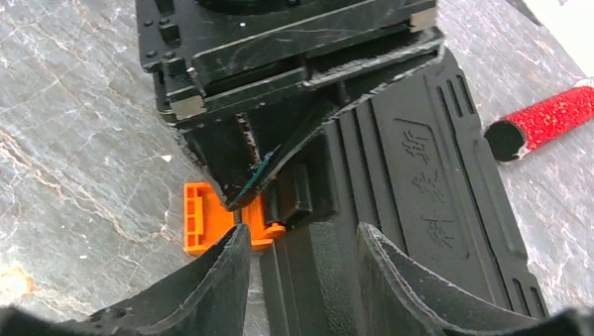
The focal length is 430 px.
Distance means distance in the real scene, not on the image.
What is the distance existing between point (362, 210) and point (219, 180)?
0.06 metres

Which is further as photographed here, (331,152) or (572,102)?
(572,102)

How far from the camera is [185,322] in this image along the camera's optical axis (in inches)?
2.70

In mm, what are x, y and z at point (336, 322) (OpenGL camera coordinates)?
(16, -61, -166)

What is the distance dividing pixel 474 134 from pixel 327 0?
16.8 cm

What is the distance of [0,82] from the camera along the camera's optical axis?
21.2 centimetres

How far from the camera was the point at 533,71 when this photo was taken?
49.8cm

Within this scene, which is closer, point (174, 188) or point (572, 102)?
point (174, 188)

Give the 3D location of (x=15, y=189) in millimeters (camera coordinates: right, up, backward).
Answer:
(-126, -10, -193)

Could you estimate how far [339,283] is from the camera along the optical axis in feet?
0.57

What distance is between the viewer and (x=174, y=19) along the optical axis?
0.452 feet

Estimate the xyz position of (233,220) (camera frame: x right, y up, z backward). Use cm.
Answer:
(-3.2, -2.7, -22.1)

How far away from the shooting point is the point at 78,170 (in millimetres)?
209

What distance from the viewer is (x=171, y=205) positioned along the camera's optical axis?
222 millimetres

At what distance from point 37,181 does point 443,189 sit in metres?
0.20

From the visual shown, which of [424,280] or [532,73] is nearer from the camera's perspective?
[424,280]

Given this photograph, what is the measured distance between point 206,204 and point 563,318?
200 millimetres

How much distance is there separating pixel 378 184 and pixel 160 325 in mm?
152

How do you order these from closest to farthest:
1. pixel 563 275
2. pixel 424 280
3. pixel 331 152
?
pixel 424 280 → pixel 331 152 → pixel 563 275

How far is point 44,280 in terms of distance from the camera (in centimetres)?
18.1

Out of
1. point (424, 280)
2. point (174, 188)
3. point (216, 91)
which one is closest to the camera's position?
point (424, 280)

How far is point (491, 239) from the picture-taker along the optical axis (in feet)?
0.73

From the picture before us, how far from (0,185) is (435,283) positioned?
0.19m
